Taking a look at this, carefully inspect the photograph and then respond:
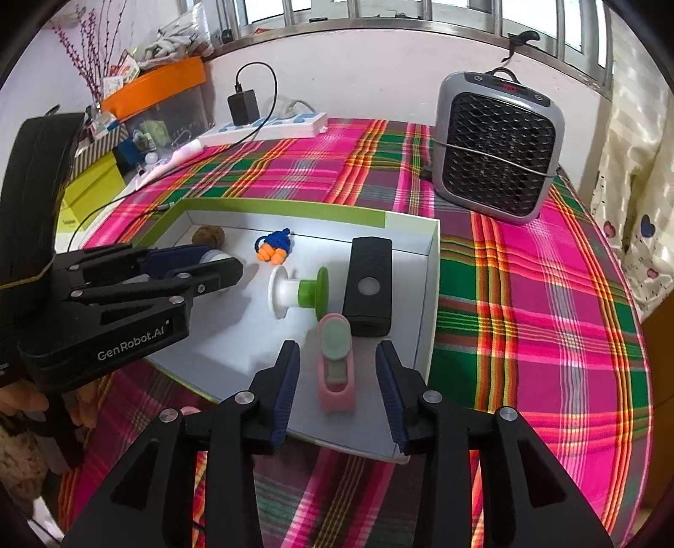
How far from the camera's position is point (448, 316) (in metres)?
0.155

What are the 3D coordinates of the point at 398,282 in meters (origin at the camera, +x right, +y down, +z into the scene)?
(0.043, 0.000, 0.173)

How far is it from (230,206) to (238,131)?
27.7cm

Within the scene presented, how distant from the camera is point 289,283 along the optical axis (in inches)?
5.79

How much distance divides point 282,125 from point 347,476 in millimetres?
444

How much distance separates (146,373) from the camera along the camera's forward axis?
0.143 m

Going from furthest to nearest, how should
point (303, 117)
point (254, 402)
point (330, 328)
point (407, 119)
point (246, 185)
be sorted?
1. point (407, 119)
2. point (303, 117)
3. point (246, 185)
4. point (330, 328)
5. point (254, 402)

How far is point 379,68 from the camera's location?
14.44 inches

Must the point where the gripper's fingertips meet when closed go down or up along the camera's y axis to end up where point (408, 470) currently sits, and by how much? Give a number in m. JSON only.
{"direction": "down", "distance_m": 0.059}

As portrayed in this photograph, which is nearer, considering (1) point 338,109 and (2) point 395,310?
(2) point 395,310

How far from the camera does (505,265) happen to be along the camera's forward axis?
17.5cm

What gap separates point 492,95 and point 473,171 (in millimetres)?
72

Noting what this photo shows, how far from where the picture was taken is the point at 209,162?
1.176 feet

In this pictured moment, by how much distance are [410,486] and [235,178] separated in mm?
354

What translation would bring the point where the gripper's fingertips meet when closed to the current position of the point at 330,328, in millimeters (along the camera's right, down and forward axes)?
(-3, -13, 1)

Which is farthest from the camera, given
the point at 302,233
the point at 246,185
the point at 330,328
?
the point at 246,185

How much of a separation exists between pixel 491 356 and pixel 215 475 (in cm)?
15.4

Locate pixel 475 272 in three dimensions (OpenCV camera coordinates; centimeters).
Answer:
(10.5, -0.7, 17.5)

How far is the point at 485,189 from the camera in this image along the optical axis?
189 millimetres

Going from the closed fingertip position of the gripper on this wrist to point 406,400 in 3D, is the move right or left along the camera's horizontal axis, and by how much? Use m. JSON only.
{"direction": "right", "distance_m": 0.022}

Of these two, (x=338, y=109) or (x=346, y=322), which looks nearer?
(x=346, y=322)

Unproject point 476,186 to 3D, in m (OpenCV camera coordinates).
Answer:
(0.124, -0.085, 0.193)

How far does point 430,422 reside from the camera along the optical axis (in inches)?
2.74

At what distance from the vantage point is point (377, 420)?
11.9cm

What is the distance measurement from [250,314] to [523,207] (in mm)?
241

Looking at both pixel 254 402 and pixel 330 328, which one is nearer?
pixel 254 402

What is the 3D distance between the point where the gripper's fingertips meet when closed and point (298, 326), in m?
0.040
